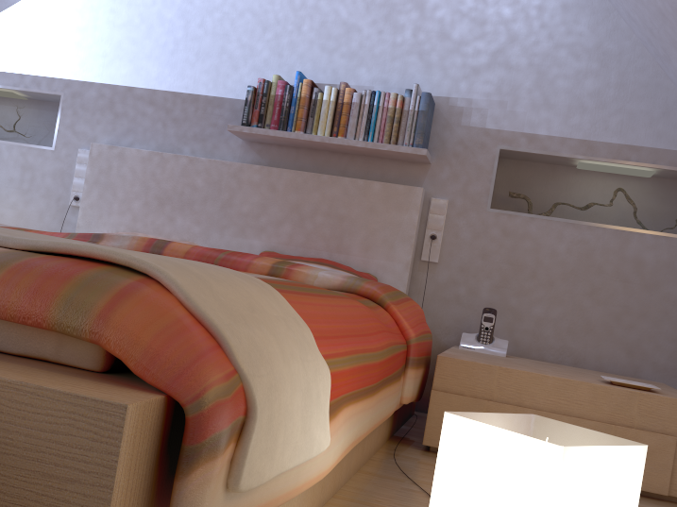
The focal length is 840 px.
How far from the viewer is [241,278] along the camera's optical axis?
1350 mm

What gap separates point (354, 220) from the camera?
149 inches

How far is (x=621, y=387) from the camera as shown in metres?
2.76

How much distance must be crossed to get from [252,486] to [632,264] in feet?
9.61

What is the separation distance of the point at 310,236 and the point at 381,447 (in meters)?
1.30

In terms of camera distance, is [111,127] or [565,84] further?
[111,127]

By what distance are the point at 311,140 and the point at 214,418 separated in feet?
9.49

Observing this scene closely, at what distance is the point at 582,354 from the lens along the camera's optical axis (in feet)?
11.9

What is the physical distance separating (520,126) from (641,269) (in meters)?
0.81

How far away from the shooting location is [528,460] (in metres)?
1.25

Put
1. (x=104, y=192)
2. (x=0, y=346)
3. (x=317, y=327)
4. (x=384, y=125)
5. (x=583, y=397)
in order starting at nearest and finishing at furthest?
(x=0, y=346), (x=317, y=327), (x=583, y=397), (x=384, y=125), (x=104, y=192)

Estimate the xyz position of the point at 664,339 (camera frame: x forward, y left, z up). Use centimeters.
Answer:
(358, -138, -36)

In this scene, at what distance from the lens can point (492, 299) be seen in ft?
12.2

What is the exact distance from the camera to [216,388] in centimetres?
92

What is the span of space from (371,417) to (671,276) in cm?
210

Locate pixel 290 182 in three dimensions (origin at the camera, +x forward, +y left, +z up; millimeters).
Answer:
(3855, 222, 325)

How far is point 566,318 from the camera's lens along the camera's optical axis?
3662 millimetres

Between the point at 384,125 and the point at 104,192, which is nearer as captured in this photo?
the point at 384,125

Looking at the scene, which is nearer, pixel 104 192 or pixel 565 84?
pixel 565 84

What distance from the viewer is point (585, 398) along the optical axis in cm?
273

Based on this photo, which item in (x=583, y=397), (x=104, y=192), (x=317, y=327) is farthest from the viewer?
(x=104, y=192)

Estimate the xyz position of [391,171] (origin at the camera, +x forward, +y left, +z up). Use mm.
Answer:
(3867, -242, 377)

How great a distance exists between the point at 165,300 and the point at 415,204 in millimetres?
2808
